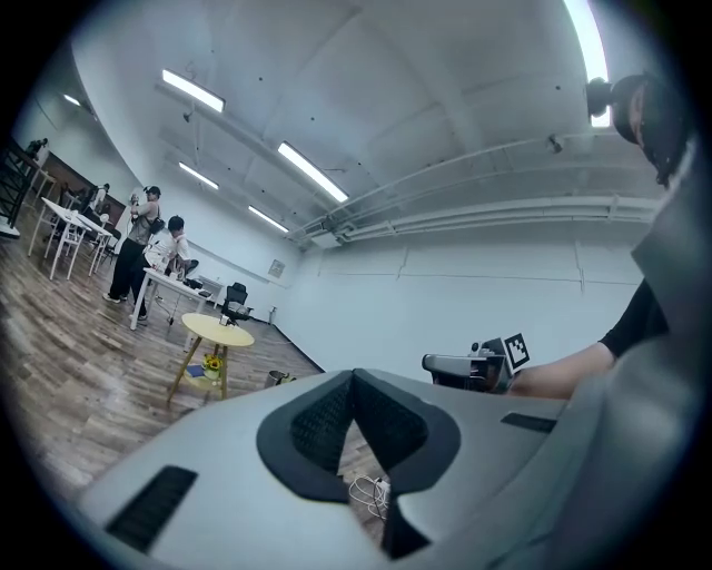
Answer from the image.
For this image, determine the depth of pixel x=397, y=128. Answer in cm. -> 203.7
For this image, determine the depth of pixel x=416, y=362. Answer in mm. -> 2208
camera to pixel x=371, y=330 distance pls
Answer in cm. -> 298.7
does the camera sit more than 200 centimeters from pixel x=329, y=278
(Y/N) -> Y
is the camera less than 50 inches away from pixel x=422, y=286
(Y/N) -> N
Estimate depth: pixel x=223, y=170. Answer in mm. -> 3417
